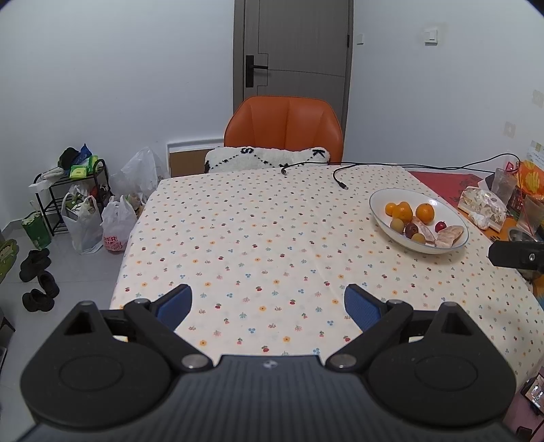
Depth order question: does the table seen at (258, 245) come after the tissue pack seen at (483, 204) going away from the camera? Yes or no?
No.
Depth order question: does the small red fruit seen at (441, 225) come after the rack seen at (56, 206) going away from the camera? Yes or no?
No.
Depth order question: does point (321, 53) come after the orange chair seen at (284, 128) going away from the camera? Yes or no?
Yes.
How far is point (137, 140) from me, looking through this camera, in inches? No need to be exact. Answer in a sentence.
The depth of point (137, 140) is 61 inches.
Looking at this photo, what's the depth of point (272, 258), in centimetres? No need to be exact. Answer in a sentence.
Measured from the camera, point (272, 258) is 36 centimetres away.
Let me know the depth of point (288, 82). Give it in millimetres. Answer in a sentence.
From the viewpoint of this photo, point (288, 82) is 1582 millimetres away.
